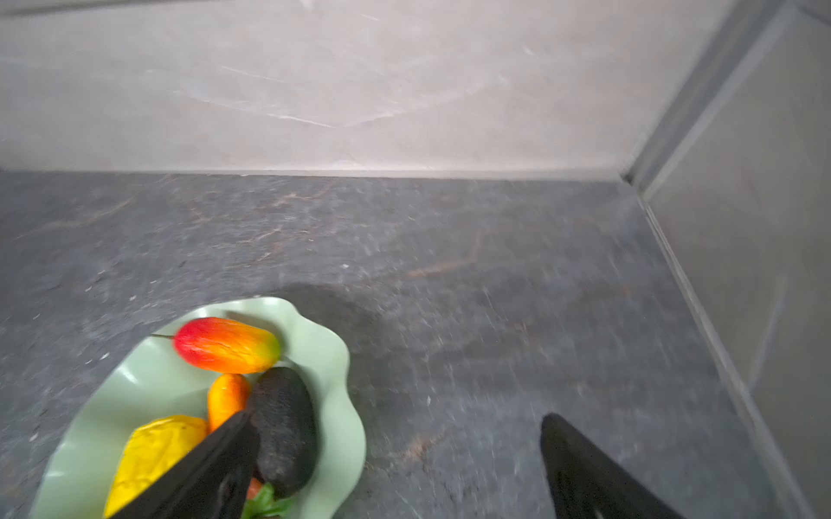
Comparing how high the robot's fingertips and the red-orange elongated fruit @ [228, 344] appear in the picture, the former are lower.
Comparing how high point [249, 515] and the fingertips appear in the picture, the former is lower.
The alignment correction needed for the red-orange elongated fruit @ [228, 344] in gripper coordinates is 14 cm left and 8 cm down.
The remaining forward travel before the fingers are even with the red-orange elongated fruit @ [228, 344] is 12 cm.
